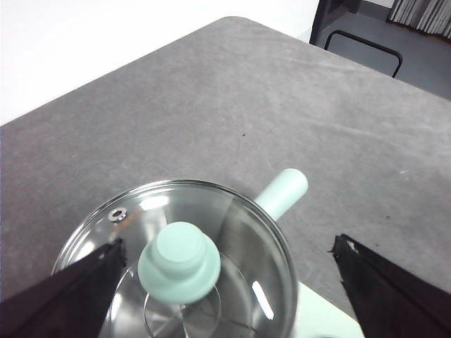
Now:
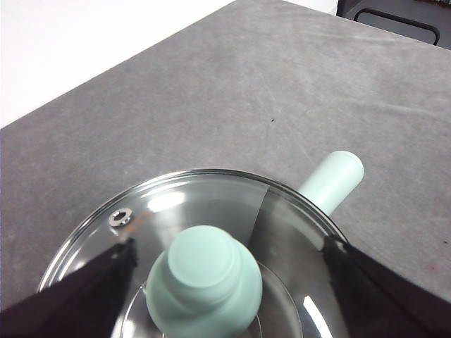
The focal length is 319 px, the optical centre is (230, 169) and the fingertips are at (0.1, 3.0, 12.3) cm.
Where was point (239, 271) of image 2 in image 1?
[204, 253]
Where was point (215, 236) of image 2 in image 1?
[189, 229]
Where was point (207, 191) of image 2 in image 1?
[184, 196]
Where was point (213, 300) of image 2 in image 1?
[185, 270]
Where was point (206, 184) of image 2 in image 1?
[183, 191]
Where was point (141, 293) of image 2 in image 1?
[128, 275]
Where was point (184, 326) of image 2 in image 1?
[164, 289]
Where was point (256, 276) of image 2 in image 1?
[216, 258]
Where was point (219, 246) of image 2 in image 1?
[191, 235]
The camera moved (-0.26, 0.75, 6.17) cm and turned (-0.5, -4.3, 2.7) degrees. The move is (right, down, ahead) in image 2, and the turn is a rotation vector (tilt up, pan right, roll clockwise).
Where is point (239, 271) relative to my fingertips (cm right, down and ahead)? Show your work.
Same point in image 1: (204, 253)
Lens distortion: small
Without the rotation = (204, 253) rotated by (0.5, 4.3, -2.7) degrees = (232, 250)
Parallax in y = 250 - 271 = -21 px
Pixels from centre = 250 - 169 = 81 px
Depth = (focal length * move down - pixels from centre * move ahead) / parallax = (319 * 0.75 - 81 * 6.17) / (-21) = (239.25 - 499.77) / (-21) = -260.52 / (-21) = 12.4 cm
Right of the camera = (x - centre x) * depth / focal length = (239 - 230) * 12.4 / 319 = 0.3 cm
Down from the camera = (y - centre y) * depth / focal length = (271 - 169) * 12.4 / 319 = 4.0 cm
Offset = (right, down, depth) - fingertips = (0.3, 4.0, 12.4) - (0.1, 3.0, 12.3) = (0.2, 1.0, 0.1) cm
Between the fingers? yes
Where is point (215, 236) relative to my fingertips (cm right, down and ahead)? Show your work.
Same point in image 1: (189, 229)
Lens distortion: small
Without the rotation = (189, 229) rotated by (0.5, 4.3, -2.7) degrees = (216, 227)
Parallax in y = 227 - 236 = -9 px, too small to triangulate
Depth ≈ 12.7 cm
Right of the camera = (x - centre x) * depth / focal length = (215 - 230) * 12.7 / 319 = -0.6 cm
Down from the camera = (y - centre y) * depth / focal length = (236 - 169) * 12.7 / 319 = 2.7 cm
Offset = (right, down, depth) - fingertips = (-0.6, 2.7, 12.7) - (0.1, 3.0, 12.3) = (-0.7, -0.3, 0.4) cm
Between the fingers? yes
